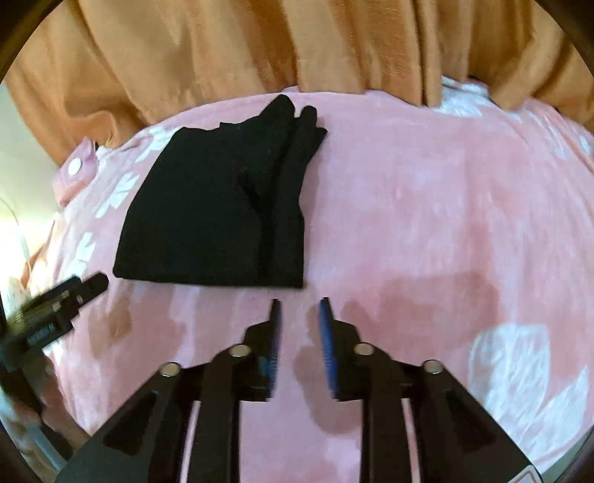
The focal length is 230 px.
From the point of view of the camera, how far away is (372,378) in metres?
0.064

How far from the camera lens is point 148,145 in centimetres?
36.5

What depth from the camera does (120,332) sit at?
5.48 inches

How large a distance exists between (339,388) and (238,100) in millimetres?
442

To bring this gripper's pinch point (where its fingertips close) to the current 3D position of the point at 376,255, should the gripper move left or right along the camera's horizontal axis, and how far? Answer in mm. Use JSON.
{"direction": "right", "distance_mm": 51}

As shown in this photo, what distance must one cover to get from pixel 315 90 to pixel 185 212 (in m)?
0.291

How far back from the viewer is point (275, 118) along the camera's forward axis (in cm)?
20.9

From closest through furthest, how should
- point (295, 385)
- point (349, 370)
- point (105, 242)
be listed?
point (349, 370) < point (295, 385) < point (105, 242)

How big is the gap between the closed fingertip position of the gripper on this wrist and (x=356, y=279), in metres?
0.043

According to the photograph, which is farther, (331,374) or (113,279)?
(113,279)

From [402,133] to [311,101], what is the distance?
0.477ft

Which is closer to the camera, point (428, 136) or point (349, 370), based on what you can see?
point (349, 370)

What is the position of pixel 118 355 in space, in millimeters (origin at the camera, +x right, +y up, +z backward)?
(-147, -85, -127)

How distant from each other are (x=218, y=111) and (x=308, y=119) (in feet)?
0.765

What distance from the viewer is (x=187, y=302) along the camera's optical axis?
153 millimetres

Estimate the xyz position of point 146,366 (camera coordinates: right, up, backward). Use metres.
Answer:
(-0.112, -0.085, -0.123)

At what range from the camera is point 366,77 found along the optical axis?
281 millimetres

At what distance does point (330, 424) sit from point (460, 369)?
84 millimetres

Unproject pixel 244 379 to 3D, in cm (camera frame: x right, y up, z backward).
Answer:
(-1.9, -4.4, -6.8)

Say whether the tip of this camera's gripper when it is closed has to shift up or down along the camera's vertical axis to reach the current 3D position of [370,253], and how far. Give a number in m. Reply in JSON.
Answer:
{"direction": "up", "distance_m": 0.034}

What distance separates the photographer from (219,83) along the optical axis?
1.062 feet

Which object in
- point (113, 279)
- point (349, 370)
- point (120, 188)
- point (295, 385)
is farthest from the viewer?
point (120, 188)

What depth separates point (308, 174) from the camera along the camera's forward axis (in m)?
0.200

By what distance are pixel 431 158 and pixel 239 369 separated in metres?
0.228

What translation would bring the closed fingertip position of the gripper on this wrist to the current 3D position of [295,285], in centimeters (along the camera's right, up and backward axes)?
(-0.4, 1.4, -1.7)

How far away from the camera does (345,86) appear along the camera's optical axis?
291 mm

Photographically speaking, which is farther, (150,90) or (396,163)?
(150,90)
